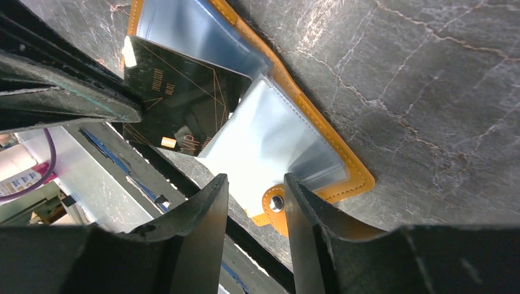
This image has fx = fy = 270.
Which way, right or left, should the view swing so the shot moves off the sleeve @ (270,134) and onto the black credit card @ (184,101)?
left
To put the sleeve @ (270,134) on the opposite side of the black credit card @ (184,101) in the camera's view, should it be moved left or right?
left
